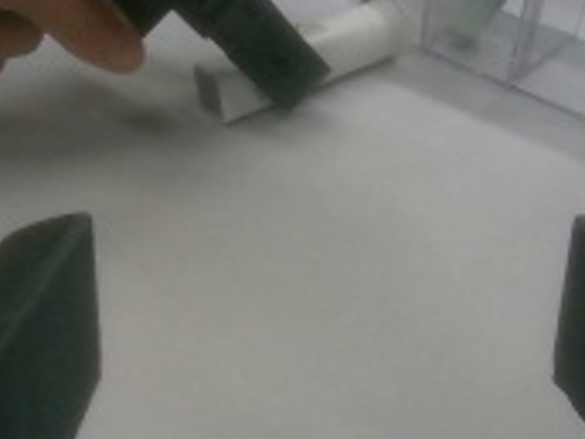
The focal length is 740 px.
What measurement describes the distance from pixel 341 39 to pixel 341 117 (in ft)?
0.10

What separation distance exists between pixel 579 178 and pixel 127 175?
0.15 meters

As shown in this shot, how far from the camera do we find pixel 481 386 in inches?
7.59

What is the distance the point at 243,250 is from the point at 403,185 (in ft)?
0.20

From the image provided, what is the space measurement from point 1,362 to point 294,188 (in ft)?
0.61

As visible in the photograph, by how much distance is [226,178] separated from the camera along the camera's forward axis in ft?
0.83

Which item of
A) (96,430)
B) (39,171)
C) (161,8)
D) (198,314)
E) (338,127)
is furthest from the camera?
(338,127)

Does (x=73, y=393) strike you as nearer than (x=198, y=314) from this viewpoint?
Yes

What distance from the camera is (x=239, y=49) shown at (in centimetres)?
24.5

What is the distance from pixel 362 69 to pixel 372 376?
0.15m

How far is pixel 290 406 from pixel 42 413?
11.5 cm

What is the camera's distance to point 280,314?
0.21m

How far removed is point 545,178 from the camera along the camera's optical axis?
257mm

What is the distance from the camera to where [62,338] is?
3.30 inches

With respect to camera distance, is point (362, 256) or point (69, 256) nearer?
point (69, 256)

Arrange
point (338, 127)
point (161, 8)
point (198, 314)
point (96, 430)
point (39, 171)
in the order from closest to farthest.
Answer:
point (96, 430)
point (198, 314)
point (161, 8)
point (39, 171)
point (338, 127)

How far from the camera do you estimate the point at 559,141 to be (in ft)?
0.90

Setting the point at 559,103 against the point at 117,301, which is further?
the point at 559,103

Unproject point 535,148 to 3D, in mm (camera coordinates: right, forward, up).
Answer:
(87, 271, 26)

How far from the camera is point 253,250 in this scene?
0.23m

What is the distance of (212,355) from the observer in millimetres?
198

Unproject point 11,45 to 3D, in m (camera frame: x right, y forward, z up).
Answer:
(-0.093, 0.239, 0.057)

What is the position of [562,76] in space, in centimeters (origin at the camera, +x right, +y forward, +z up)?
(10.0, 27.9, 5.3)
